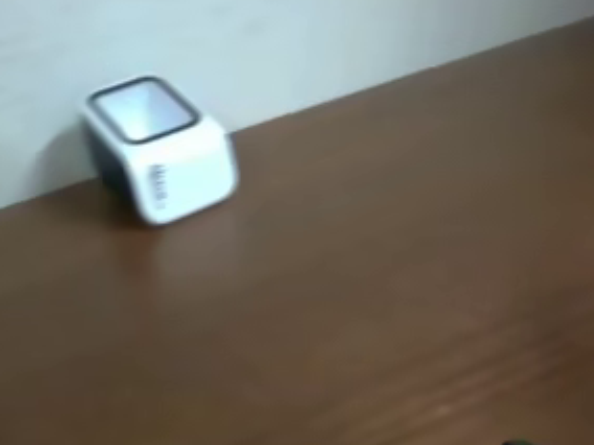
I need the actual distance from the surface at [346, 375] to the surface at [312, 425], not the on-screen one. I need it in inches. 1.7 inches.
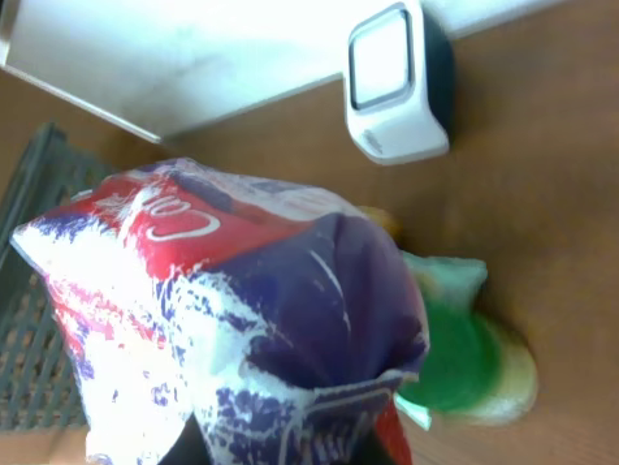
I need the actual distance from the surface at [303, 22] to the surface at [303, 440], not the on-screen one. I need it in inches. 20.5 inches.
